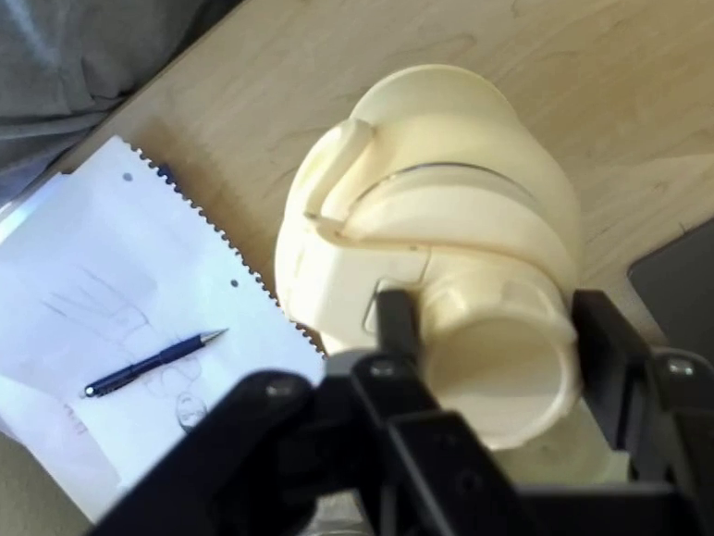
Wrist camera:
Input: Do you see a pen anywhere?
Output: Yes.
